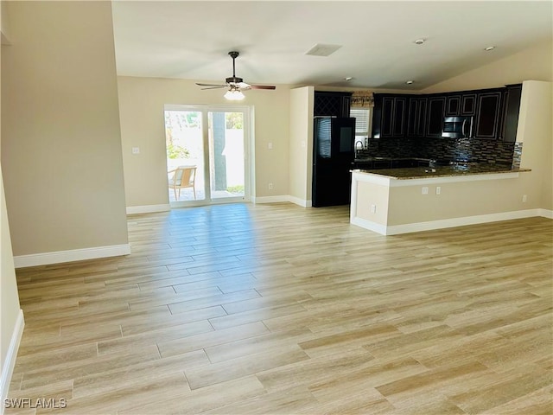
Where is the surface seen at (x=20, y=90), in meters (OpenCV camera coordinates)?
(-2.59, -1.19, 3.80)

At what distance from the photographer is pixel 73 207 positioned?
13.7ft

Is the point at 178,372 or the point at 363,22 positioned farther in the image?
the point at 363,22

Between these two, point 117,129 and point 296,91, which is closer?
point 117,129

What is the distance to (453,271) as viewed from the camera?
396cm

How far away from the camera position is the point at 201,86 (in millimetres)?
6887

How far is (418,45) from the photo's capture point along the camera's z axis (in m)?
5.74

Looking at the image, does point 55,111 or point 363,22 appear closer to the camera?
point 55,111

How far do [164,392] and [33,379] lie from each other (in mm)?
812

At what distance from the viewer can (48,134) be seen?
3961mm

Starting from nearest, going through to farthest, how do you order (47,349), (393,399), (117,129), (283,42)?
1. (393,399)
2. (47,349)
3. (117,129)
4. (283,42)

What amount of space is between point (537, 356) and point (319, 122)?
547 centimetres

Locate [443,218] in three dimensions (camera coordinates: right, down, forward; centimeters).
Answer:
(256, 17, 575)

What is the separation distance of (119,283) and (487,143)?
6.78m

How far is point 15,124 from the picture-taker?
383 centimetres

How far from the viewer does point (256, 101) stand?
739 cm

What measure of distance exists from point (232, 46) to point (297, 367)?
4374 millimetres

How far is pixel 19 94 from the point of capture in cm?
381

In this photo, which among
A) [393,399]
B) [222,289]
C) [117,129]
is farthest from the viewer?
[117,129]

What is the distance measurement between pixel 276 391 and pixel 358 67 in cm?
579

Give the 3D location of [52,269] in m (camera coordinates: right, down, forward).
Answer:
(-2.38, 0.66, 3.99)

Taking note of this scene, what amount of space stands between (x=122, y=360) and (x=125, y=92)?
5264 millimetres

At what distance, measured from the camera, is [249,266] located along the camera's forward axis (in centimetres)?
409
